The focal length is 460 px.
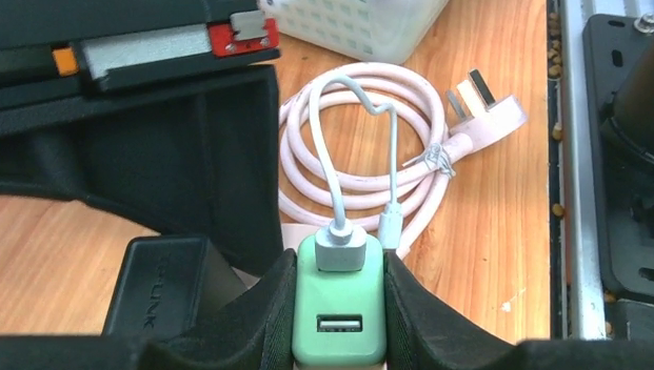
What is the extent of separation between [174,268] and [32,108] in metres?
0.05

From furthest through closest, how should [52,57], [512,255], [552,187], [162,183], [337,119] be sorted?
[337,119] → [552,187] → [512,255] → [162,183] → [52,57]

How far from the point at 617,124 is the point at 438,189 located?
10.4cm

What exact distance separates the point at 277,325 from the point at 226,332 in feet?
0.04

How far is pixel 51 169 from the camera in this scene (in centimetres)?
11.2

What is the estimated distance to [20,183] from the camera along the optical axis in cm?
10.9

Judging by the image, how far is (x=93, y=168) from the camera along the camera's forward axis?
0.12 meters

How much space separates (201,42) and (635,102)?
0.21 meters

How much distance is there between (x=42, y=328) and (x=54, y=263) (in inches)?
1.26

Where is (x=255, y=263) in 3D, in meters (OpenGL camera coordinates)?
(-0.026, -0.029, -0.167)

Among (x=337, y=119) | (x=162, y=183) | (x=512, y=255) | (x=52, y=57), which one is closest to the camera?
(x=52, y=57)

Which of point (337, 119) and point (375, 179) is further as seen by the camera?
point (337, 119)

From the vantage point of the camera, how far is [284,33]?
0.967 ft

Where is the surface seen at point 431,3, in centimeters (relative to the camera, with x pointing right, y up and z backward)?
(5.5, 9.5, -23.8)

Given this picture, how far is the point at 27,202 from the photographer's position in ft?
0.79

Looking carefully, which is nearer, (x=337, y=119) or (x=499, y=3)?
(x=337, y=119)

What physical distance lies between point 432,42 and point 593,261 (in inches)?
6.59

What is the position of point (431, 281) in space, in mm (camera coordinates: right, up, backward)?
(48, -44, -205)

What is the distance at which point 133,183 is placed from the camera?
13.1cm

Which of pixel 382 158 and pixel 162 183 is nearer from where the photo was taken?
pixel 162 183

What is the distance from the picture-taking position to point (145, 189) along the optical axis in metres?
0.13

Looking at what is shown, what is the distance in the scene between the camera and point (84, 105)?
10.9cm

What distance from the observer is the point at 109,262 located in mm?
219
